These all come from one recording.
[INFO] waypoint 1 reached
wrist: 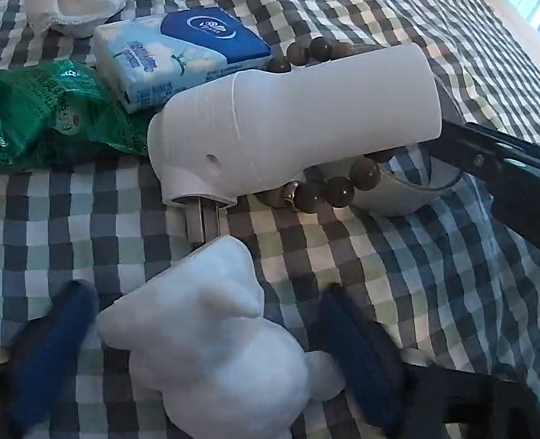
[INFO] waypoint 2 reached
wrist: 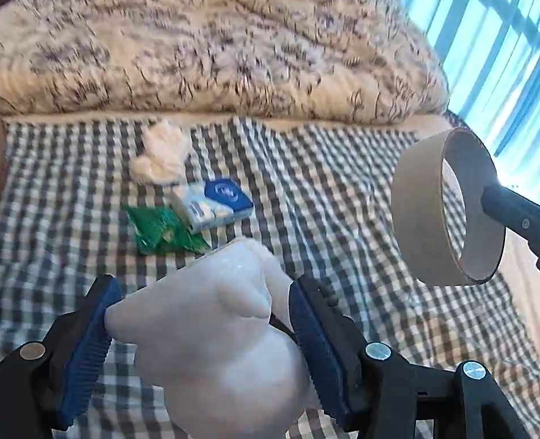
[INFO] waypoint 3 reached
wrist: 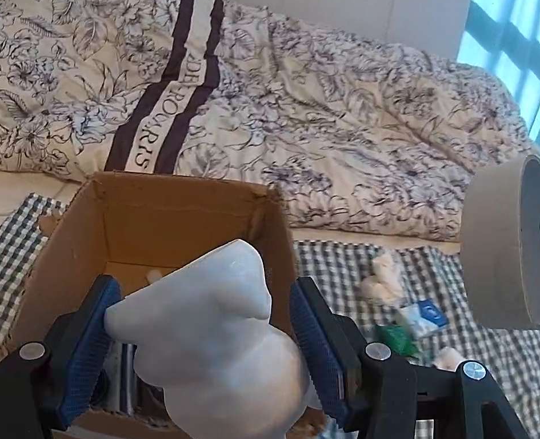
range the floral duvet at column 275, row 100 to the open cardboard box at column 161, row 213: 462 millimeters
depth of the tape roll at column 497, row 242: 111 millimeters
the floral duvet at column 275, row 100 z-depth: 749 millimeters
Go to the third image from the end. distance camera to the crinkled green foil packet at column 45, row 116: 98 millimeters
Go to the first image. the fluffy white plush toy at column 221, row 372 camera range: 79 millimeters
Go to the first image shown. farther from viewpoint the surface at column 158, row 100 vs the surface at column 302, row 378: the surface at column 158, row 100
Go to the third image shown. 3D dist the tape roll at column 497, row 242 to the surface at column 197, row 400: 112 millimeters
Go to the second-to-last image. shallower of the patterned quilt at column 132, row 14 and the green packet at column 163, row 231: the green packet
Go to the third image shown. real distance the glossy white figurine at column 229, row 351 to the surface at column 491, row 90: 983 millimeters
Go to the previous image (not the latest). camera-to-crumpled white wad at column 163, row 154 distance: 350 millimeters
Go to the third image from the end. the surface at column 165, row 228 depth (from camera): 120 millimeters
